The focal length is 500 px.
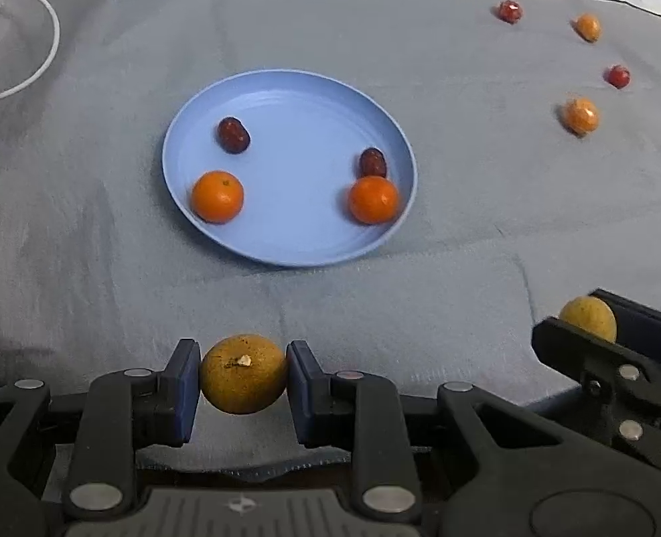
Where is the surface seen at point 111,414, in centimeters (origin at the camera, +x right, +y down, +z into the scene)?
(-3.9, 2.7, 8.1)

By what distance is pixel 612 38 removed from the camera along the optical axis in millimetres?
604

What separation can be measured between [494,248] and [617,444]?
29.4 centimetres

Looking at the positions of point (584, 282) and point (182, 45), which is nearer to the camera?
point (584, 282)

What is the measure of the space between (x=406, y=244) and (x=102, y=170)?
9.57 inches

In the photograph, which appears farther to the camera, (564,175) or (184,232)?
(564,175)

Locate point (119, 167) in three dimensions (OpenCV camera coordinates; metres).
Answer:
(-0.164, -0.079, 0.361)

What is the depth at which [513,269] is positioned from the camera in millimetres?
387

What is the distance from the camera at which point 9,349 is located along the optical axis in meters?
0.207

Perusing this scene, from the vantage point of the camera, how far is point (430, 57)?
0.505 meters

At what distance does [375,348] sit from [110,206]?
0.219 meters

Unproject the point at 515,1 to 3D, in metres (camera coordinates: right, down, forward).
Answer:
(0.278, -0.366, 0.601)

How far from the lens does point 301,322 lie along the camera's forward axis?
0.338 metres

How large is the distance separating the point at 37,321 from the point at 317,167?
25.0 cm

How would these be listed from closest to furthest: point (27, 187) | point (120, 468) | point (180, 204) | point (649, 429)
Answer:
point (120, 468) < point (649, 429) < point (27, 187) < point (180, 204)

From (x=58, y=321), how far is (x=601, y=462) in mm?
251

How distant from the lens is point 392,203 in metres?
0.367

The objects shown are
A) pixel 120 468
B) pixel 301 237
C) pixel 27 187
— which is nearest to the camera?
pixel 120 468

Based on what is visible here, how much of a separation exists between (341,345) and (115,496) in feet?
0.922

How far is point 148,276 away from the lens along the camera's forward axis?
328 millimetres

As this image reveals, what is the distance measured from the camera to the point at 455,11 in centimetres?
56.1

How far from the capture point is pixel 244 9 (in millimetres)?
499

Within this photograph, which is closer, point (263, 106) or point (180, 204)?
point (180, 204)
